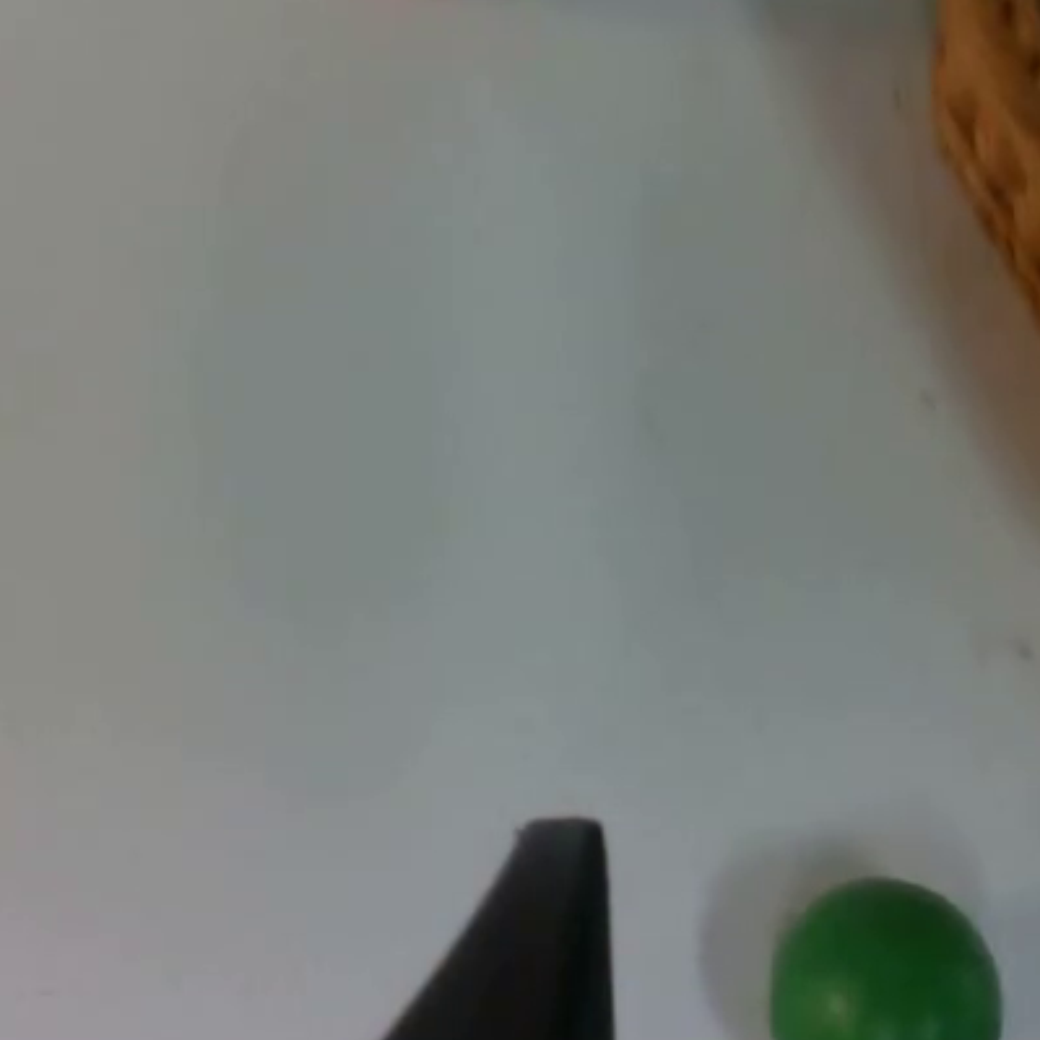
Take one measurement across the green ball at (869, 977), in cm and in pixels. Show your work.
Real size ~ 4.1 cm
Edge pixels: (770, 977), (997, 977)
Apparent size = 997 - 770 = 227 px
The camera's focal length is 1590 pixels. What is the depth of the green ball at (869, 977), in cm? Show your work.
Depth = focal length * real size / apparent size = 1590 * 4.1 / 227 = 28.7 cm
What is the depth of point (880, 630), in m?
0.335
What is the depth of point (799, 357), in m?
0.343
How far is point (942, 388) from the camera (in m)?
0.352
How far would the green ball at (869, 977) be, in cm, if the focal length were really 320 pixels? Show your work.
Depth = focal length * real size / apparent size = 320 * 4.1 / 227 = 5.8 cm
